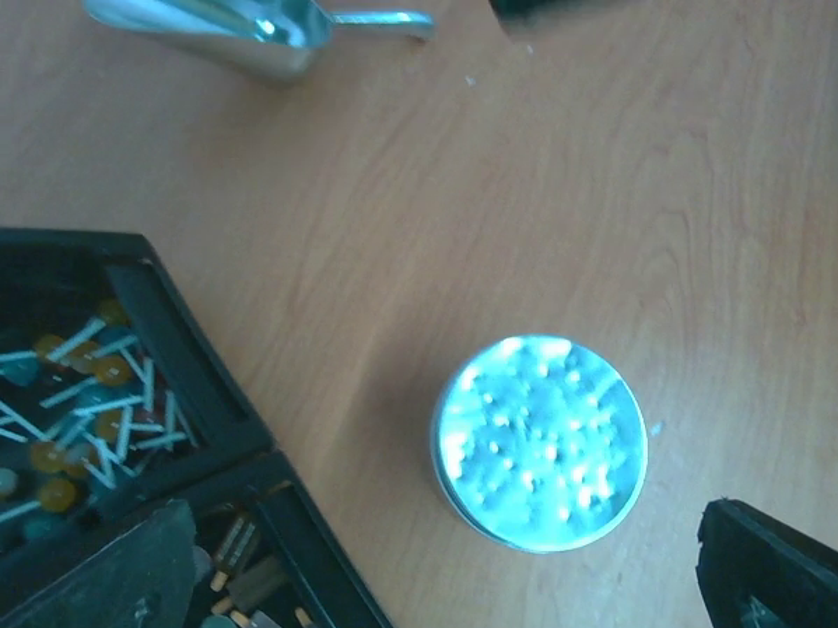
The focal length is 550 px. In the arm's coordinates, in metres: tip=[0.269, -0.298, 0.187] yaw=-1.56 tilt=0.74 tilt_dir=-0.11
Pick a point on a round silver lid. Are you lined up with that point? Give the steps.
Round silver lid: pixel (539, 434)
Spot straight below the gripper: (407, 519)
Gap right in the image ~ 0.047 m
Gap up in the image ~ 0.033 m
Image right, in the arm's axes = (cos(yaw), sin(yaw)) = (cos(-1.56), sin(-1.56)) = (0.011, -1.000)
Image up, in the arm's axes = (-sin(yaw), cos(yaw)) = (1.000, 0.011)
Move = gap right * image right + gap up * image up = 0.047 * (0.011, -1.000) + 0.033 * (1.000, 0.011) = (0.034, -0.047) m
Goal = tip + move = (0.269, -0.298) + (0.034, -0.047) = (0.303, -0.345) m
Distance to move = sqrt(0.034**2 + (-0.047)**2) = 0.058 m
Lined up (within 0.02 m)? 0.058 >= 0.02, so no
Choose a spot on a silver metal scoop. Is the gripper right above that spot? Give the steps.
Silver metal scoop: pixel (269, 38)
Spot straight below the gripper: (407, 519)
Gap right in the image ~ -0.078 m
Gap up in the image ~ 0.237 m
Image right, in the arm's axes = (cos(yaw), sin(yaw)) = (cos(-1.56), sin(-1.56)) = (0.011, -1.000)
Image up, in the arm's axes = (-sin(yaw), cos(yaw)) = (1.000, 0.011)
Move = gap right * image right + gap up * image up = -0.078 * (0.011, -1.000) + 0.237 * (1.000, 0.011) = (0.236, 0.081) m
Goal = tip + move = (0.269, -0.298) + (0.236, 0.081) = (0.505, -0.217) m
Distance to move = sqrt(0.236**2 + 0.081**2) = 0.250 m
Lined up (within 0.02 m)? 0.250 >= 0.02, so no
